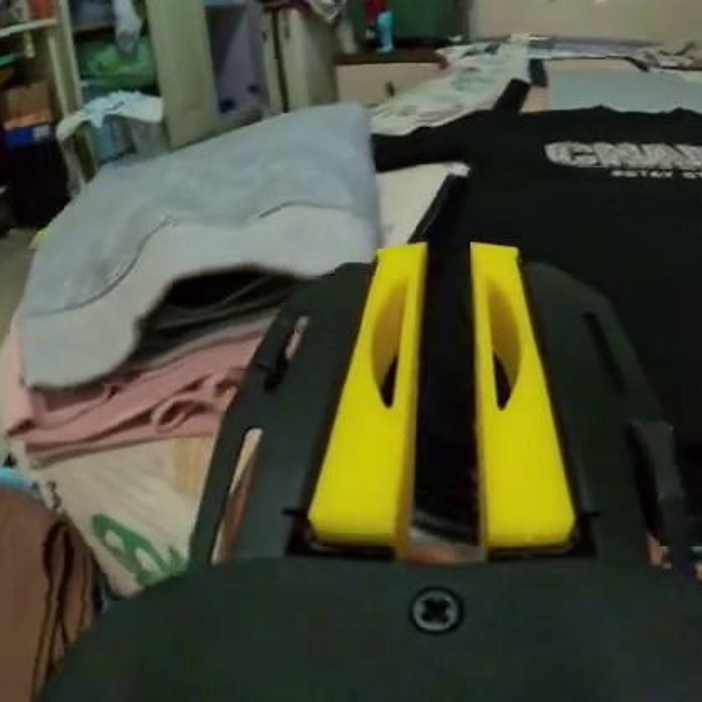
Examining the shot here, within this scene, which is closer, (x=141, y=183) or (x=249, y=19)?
(x=141, y=183)

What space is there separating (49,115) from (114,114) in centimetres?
48.3

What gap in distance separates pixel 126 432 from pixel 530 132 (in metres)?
0.728

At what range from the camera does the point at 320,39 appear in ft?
7.345

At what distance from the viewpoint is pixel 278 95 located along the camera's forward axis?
2.493 meters

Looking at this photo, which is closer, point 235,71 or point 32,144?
point 32,144

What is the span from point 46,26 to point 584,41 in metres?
2.732

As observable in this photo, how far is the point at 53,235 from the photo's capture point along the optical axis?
36.9 cm

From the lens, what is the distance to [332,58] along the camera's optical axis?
7.397 ft

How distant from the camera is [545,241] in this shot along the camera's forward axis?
441 millimetres

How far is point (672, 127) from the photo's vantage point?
66.9 centimetres

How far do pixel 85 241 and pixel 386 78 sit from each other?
208.5 cm

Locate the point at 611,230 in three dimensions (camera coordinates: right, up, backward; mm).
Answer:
(270, 118, -432)

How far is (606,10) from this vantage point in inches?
69.14

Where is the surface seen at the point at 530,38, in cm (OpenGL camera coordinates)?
(88.6, 159.3, -195.6)

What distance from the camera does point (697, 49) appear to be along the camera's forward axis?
1.313 metres

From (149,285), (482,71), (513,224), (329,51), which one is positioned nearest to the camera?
(149,285)

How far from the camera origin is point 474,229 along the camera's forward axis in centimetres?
48.1

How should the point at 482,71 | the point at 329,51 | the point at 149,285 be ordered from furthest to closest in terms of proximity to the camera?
the point at 329,51, the point at 482,71, the point at 149,285

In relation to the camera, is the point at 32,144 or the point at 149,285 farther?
the point at 32,144

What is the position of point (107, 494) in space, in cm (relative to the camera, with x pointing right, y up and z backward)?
(-16.1, -9.9, -29.7)

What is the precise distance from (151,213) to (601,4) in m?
2.585

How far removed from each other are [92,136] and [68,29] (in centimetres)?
54.7
